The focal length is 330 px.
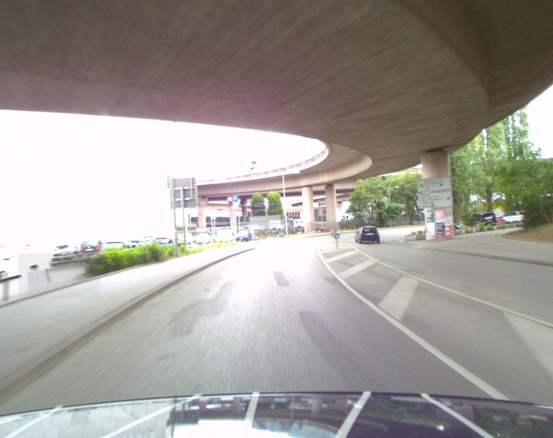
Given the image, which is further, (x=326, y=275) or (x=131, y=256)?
(x=131, y=256)

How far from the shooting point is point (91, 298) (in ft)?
25.1

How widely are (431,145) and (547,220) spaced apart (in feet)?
35.5

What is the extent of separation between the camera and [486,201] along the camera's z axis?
5861 centimetres

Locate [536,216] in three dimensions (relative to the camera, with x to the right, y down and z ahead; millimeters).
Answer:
(19949, -180, 26728)

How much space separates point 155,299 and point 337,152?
33.5 m

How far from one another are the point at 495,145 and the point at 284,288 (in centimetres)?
6150

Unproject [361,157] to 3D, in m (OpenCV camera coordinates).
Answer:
(10.02, -7.29, 40.15)

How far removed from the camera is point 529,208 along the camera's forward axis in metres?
27.2

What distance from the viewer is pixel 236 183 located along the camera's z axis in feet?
252

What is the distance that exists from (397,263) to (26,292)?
14237mm

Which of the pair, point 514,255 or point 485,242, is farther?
point 485,242

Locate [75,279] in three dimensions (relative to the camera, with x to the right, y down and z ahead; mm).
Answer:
(-8735, 2622, 13640)

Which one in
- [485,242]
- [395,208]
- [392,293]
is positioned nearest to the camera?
[392,293]

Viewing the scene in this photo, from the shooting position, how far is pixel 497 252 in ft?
50.9

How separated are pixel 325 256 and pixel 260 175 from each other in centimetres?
5028

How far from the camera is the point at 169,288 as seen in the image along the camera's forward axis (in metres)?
8.62

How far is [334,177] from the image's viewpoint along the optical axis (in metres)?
51.8

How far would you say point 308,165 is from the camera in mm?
50769

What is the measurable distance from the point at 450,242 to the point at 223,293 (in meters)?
19.5

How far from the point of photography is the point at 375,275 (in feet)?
35.5

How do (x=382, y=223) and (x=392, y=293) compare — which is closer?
(x=392, y=293)

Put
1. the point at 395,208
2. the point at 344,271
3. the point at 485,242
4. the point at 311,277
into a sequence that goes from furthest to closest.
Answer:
1. the point at 395,208
2. the point at 485,242
3. the point at 344,271
4. the point at 311,277
